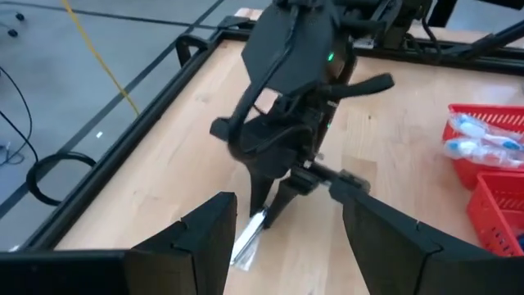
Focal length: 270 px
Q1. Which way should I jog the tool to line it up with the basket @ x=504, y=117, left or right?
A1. Right!

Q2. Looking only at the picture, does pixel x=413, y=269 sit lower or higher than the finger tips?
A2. Pixel x=413, y=269 is lower in the picture.

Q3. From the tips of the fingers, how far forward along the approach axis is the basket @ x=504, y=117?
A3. It's 0.255m.

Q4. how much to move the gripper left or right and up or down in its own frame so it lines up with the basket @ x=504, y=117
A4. It's 0.316m to the right and 0.025m down.

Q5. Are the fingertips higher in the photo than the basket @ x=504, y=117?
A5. No.

